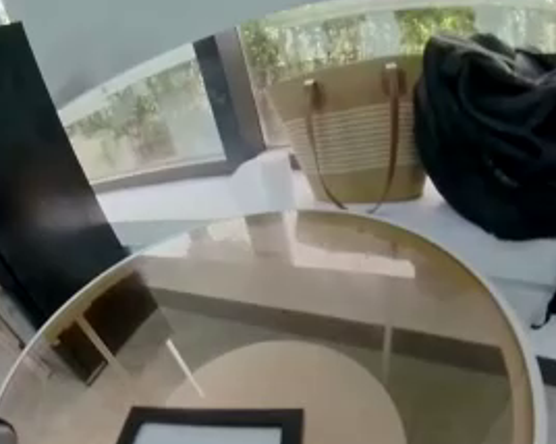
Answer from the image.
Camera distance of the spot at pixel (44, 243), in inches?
28.6 in.
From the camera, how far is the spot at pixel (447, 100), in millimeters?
Around 412 mm.
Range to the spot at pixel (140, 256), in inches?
19.9 in.
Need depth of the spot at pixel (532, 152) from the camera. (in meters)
I'd estimate 0.382 m.
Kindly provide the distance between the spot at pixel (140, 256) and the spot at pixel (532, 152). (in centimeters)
Straight line: 61.6 cm.
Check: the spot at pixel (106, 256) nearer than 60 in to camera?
yes
